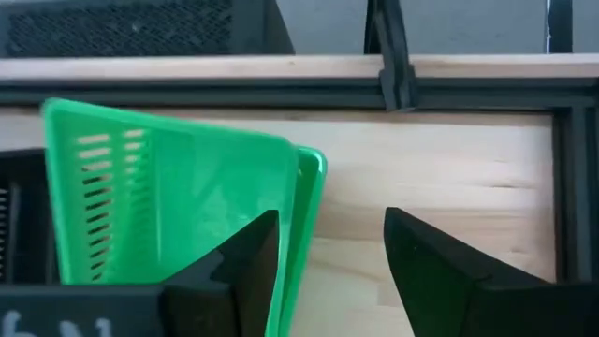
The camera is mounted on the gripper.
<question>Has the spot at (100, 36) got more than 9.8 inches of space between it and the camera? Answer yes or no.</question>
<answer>yes</answer>
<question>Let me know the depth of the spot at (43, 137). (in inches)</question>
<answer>11.5 inches</answer>
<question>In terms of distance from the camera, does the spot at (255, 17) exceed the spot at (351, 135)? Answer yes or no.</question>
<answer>yes</answer>
